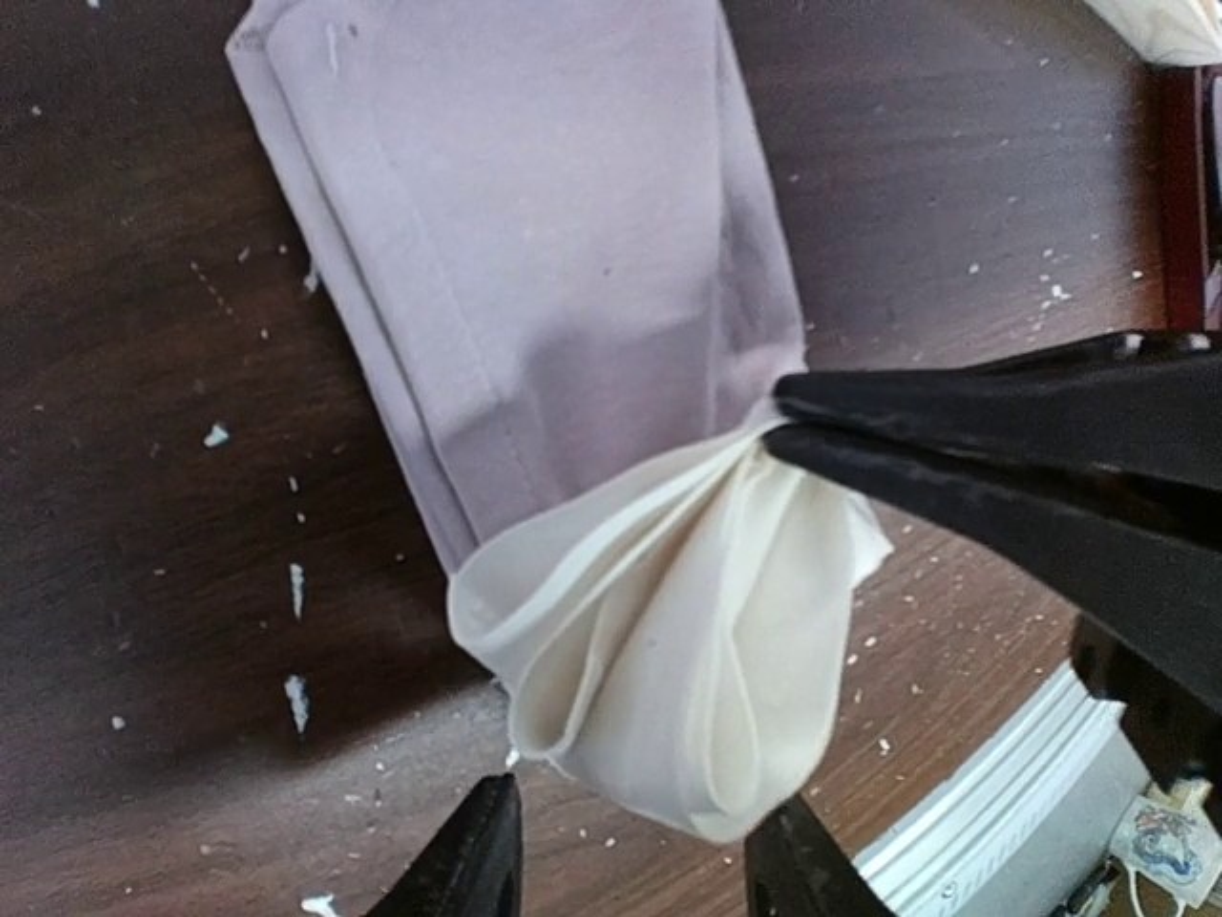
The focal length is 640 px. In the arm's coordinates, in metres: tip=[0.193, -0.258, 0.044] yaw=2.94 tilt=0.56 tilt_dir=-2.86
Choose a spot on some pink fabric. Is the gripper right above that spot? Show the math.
Pink fabric: at (527, 190)
Going straight down, the gripper lands at: (635, 805)
Error right in the image: about -0.002 m
Error up in the image: about 0.100 m
Image right, in the arm's axes = (cos(yaw), sin(yaw)) = (cos(2.94), sin(2.94)) = (-0.980, 0.200)
Image up, in the arm's axes = (-sin(yaw), cos(yaw)) = (-0.200, -0.980)
Move = error right * image right + error up * image up = -0.002 * (-0.980, 0.200) + 0.100 * (-0.200, -0.980) = (-0.018, -0.098) m
New position = tip + move = (0.193, -0.258) + (-0.018, -0.098) = (0.175, -0.356) m
Distance to move = sqrt((-0.018)^2 + (-0.098)^2) = 0.100 m
Lined up (within 0.02 m)? 0.100 >= 0.02, so no
